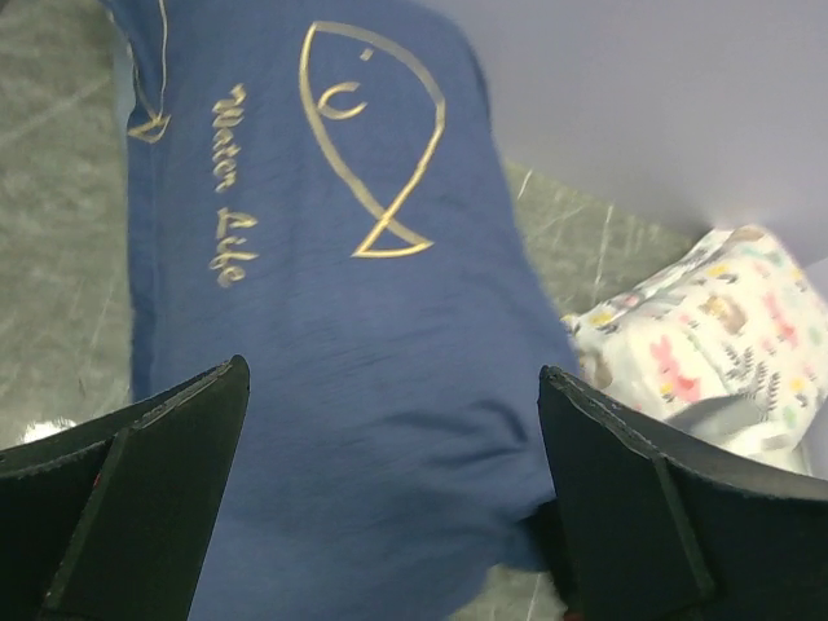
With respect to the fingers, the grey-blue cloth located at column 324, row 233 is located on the left.
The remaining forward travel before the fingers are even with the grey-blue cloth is 15.7 centimetres.
